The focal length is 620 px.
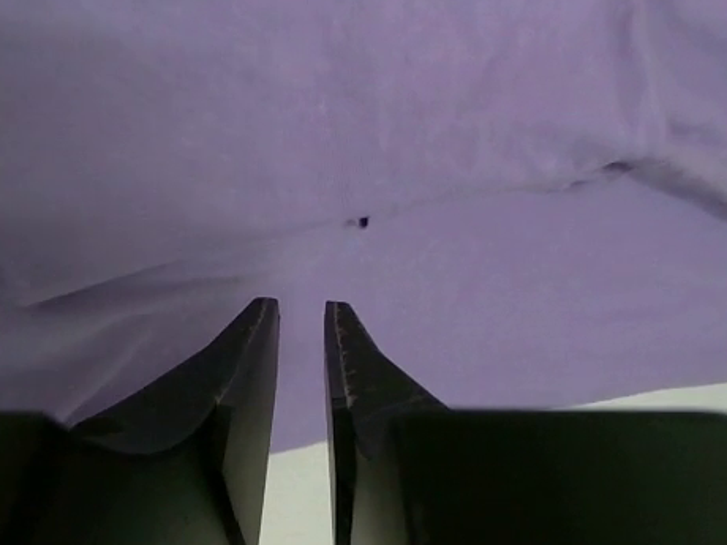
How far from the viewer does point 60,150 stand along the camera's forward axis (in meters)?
0.139

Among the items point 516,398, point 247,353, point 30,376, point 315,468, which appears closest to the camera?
point 247,353

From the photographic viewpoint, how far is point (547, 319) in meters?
0.269

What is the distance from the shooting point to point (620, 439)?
1.36 inches

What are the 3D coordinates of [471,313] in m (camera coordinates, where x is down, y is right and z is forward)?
(0.016, 0.041, 0.243)

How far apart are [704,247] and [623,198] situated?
0.076 metres

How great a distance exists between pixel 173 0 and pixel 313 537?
0.210 metres

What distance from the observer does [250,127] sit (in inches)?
6.42

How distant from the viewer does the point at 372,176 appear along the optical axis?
0.626ft

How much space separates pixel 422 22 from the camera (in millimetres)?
175

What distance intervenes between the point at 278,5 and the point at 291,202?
0.055 m

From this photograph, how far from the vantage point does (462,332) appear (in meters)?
0.245

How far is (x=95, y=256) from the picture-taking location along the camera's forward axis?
6.05 inches

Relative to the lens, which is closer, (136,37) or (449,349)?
(136,37)

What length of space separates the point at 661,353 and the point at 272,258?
0.236m

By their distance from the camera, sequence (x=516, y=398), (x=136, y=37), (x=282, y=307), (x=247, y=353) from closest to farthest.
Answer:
(x=247, y=353) → (x=136, y=37) → (x=282, y=307) → (x=516, y=398)

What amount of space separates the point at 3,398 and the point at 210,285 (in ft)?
0.204

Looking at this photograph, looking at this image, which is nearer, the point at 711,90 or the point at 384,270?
the point at 384,270

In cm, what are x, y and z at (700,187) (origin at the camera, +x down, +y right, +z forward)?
(-3.8, 14.7, 27.9)

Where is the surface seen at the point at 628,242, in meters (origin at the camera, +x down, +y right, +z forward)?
(-0.013, 0.113, 0.272)

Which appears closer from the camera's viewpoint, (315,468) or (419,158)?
(419,158)

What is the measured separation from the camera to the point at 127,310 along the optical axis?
169 millimetres

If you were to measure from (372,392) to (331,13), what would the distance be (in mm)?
111
